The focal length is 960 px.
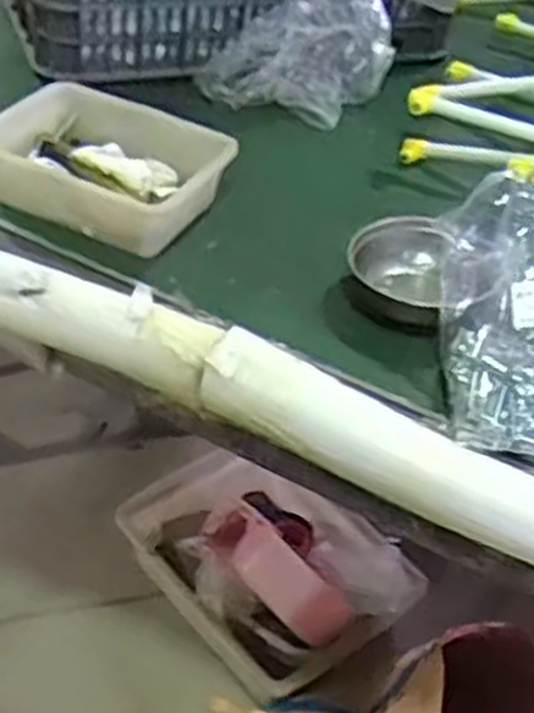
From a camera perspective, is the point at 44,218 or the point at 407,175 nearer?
the point at 44,218

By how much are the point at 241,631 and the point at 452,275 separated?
87.7 centimetres

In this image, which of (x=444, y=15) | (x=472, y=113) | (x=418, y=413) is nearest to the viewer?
(x=418, y=413)

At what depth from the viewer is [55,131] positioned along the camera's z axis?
43.79 inches

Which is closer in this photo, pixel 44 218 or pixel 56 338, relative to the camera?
pixel 56 338

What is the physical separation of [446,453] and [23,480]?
1.474 metres

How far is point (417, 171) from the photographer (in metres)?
1.259

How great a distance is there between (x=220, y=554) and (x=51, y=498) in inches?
25.07

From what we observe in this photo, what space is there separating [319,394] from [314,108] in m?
0.569

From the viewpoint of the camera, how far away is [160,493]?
187.5 cm

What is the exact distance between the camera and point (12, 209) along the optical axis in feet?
3.385

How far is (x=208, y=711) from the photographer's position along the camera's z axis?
5.257ft

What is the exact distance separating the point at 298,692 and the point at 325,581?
19.1 centimetres

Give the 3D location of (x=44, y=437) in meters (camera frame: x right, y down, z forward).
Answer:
(-0.494, 0.181, 2.111)

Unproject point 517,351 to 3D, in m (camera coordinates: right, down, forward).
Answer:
(0.228, -0.003, 0.874)

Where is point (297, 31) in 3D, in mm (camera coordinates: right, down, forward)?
(38, -407, 1246)

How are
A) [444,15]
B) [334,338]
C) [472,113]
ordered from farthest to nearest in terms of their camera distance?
1. [444,15]
2. [472,113]
3. [334,338]

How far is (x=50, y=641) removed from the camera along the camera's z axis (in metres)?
1.622

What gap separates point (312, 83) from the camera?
4.310 feet

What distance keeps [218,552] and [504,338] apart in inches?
34.75

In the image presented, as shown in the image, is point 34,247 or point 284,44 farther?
point 284,44

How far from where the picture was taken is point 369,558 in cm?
174.5

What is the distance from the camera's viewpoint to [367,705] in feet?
5.037
